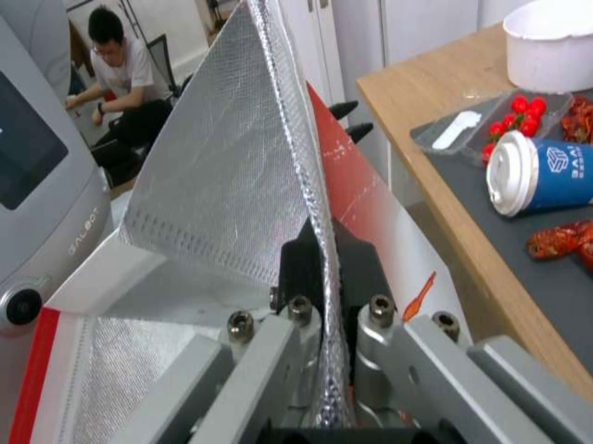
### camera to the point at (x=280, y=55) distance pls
Approximately 12.2 cm.

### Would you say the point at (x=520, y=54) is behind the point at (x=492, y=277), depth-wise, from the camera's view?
yep

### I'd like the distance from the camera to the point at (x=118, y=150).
About 165.5 cm from the camera.

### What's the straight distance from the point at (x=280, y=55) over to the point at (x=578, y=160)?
43.9 cm

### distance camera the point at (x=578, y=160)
I'd estimate 37.4 cm.

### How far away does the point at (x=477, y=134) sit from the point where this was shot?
About 53.4 cm.

